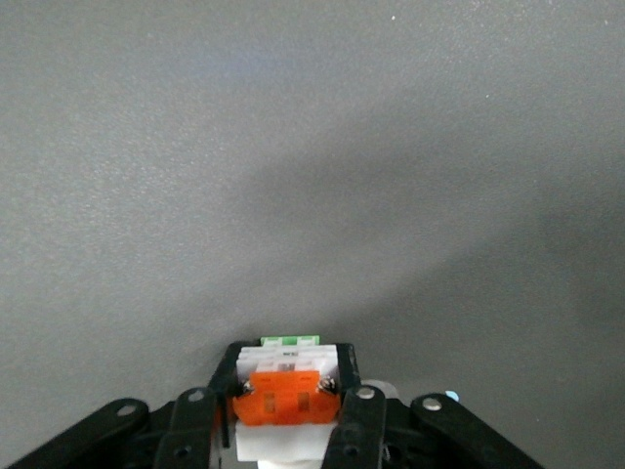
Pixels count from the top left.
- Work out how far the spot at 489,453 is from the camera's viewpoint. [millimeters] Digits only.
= 89
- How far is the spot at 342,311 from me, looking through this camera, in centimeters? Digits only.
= 15.8
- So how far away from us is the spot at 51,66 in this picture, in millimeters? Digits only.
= 138
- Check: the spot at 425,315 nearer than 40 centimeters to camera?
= Yes
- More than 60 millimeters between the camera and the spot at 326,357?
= Yes
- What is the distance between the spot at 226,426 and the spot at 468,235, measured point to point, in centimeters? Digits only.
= 11.6
